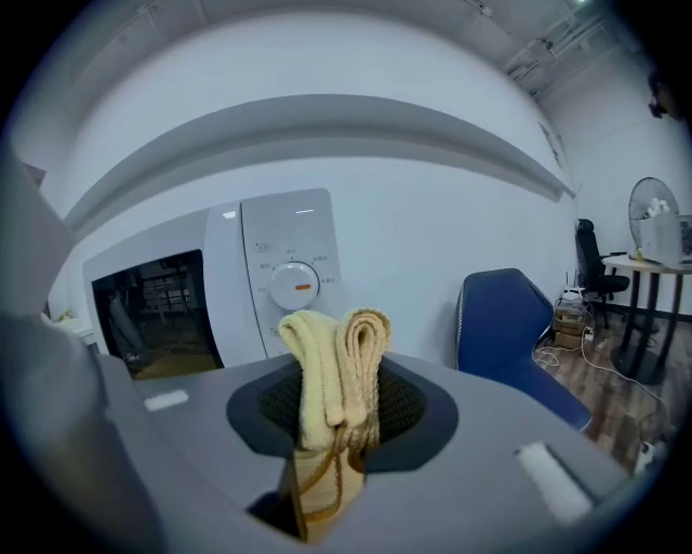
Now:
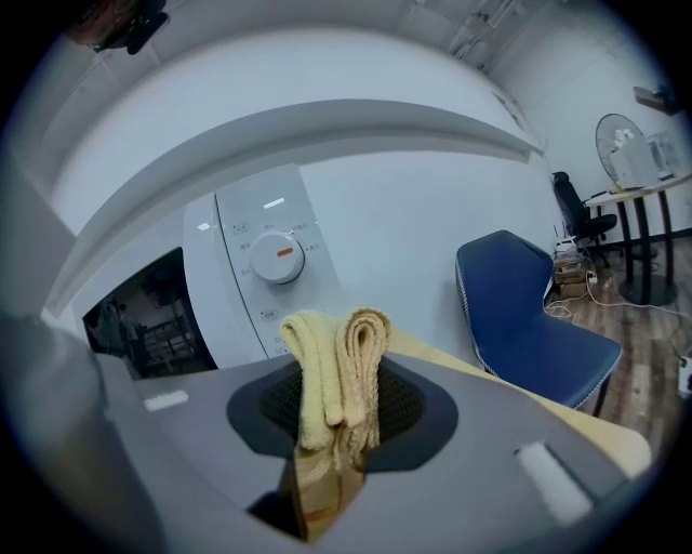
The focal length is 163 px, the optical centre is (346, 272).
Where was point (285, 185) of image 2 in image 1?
[314, 212]
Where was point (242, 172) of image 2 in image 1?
[270, 151]
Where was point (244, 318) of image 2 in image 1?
[256, 331]
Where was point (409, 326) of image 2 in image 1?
[400, 337]
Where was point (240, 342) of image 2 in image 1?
[249, 350]
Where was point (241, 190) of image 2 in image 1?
[268, 207]
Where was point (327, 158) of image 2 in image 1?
[358, 154]
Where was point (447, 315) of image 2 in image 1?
[439, 335]
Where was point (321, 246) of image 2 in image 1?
[337, 280]
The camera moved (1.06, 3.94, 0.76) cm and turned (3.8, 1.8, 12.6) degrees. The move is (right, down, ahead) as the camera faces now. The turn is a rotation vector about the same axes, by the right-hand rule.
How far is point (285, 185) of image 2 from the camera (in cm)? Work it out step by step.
In image 1: (314, 212)
Lens distortion: too large to triangulate
Estimated depth ~ 12.7 cm
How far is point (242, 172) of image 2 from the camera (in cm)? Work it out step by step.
In image 1: (270, 151)
Lens distortion: too large to triangulate
Estimated depth ~ 51.6 cm
